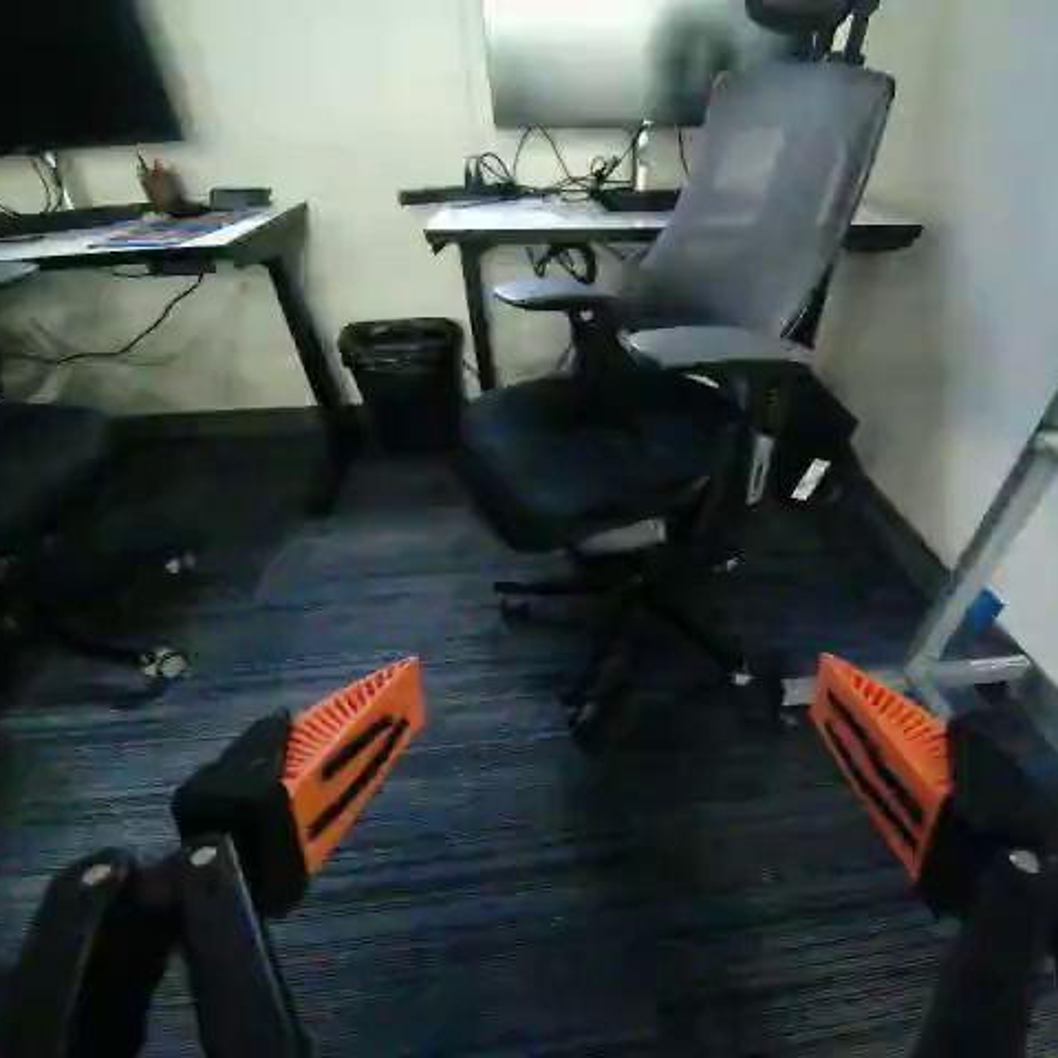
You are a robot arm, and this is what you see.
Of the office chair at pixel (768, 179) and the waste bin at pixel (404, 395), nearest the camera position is the office chair.
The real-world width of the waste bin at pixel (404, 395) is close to 1.1 ft.
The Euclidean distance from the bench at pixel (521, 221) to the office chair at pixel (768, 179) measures 2.5 ft.
